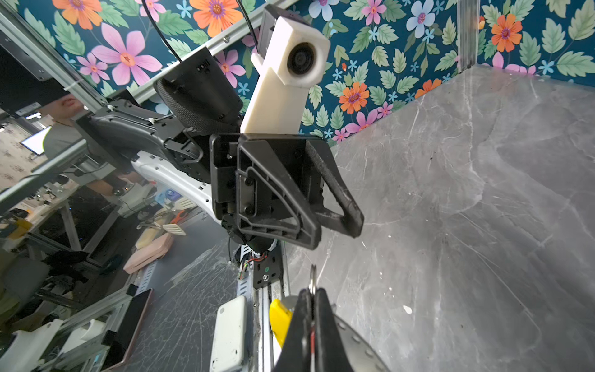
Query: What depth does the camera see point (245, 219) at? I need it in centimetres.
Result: approx. 15 centimetres
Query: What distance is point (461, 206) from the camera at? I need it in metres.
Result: approx. 0.36 metres
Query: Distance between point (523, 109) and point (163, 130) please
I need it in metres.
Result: approx. 0.69 metres
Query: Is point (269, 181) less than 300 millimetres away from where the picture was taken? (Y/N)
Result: Y
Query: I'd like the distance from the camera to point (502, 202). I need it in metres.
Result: approx. 0.33 metres
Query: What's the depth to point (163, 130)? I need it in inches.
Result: approx. 11 inches
